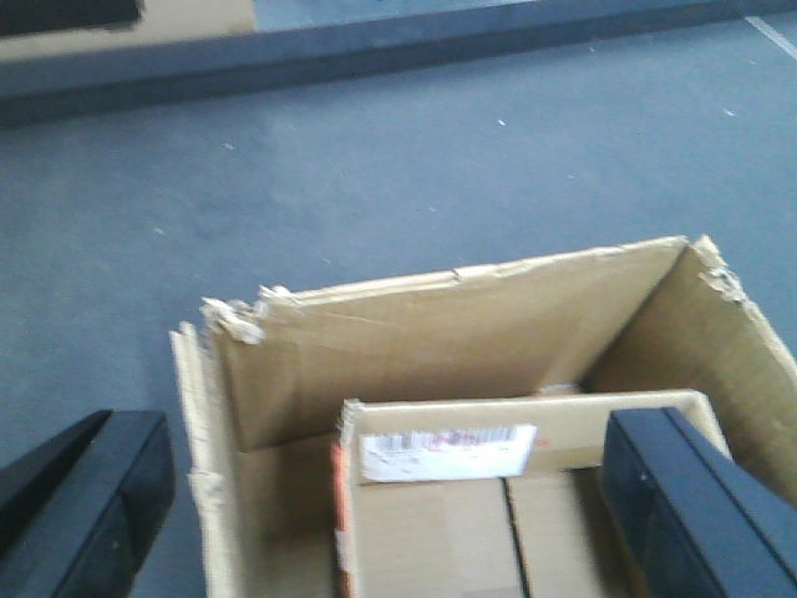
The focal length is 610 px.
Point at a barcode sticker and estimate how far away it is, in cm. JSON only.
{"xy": [477, 454], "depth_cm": 37.0}
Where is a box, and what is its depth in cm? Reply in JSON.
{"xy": [651, 314], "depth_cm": 40.0}
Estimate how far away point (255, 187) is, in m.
0.648
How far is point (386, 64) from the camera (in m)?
0.660
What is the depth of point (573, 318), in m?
0.424
